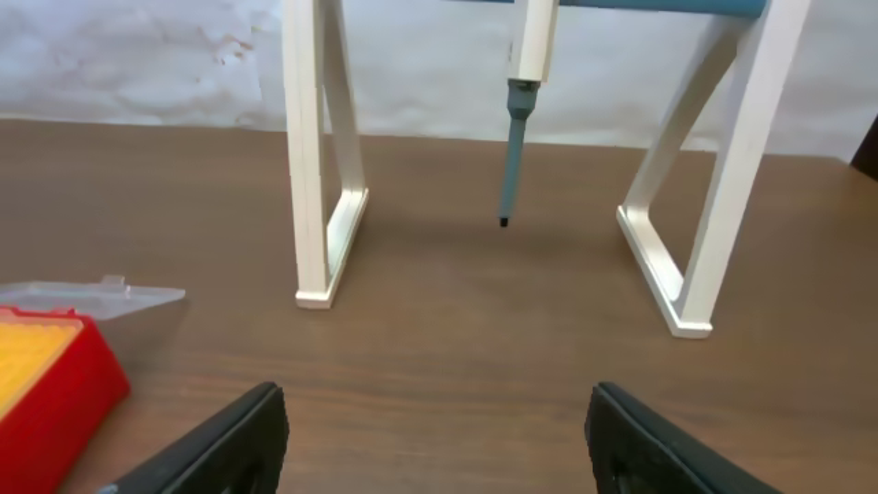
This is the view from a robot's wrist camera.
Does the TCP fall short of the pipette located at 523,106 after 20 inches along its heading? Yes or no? No
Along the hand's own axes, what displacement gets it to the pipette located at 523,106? Right 1.8 inches, up 1.0 inches and forward 7.7 inches
